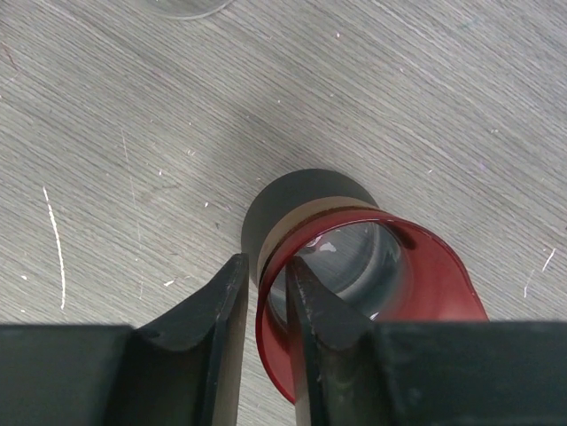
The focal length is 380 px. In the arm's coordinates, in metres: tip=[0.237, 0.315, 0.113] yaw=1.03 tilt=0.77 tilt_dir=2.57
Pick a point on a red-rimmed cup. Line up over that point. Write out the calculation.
Red-rimmed cup: pixel (380, 261)
Where the gripper would land: (264, 264)
Offset right in the picture ≈ 0.078 m
Offset up in the picture ≈ -0.022 m
Picture right, in the arm's axes = (cos(yaw), sin(yaw)) = (cos(1.03), sin(1.03)) = (0.515, 0.857)
Picture up, in the arm's axes = (-sin(yaw), cos(yaw)) = (-0.857, 0.515)
Move = offset right · picture right + offset up · picture up = 0.078 · (0.515, 0.857) + (-0.022) · (-0.857, 0.515) = (0.059, 0.056) m
Target = tip + move = (0.237, 0.315) + (0.059, 0.056) = (0.296, 0.371) m
Length of the move = √(0.059² + 0.056²) = 0.081 m
Already lined up (within 0.02 m)? 0.081 ≥ 0.02, so no
